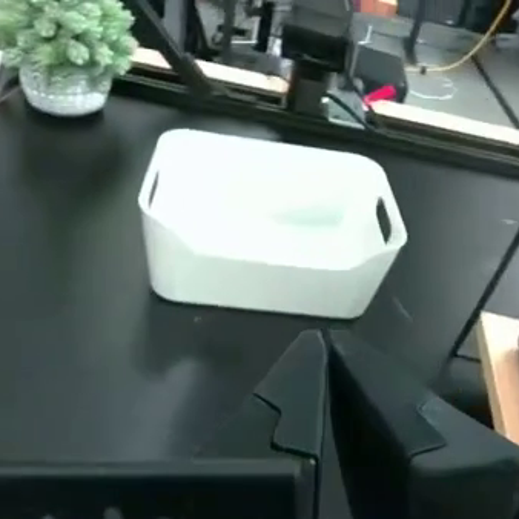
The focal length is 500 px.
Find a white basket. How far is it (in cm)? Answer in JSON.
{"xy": [277, 235], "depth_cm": 50.1}
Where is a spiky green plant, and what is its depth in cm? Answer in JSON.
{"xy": [62, 37], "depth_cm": 54.8}
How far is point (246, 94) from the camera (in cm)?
74.3
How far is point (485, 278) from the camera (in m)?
0.504
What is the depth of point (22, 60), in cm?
56.2
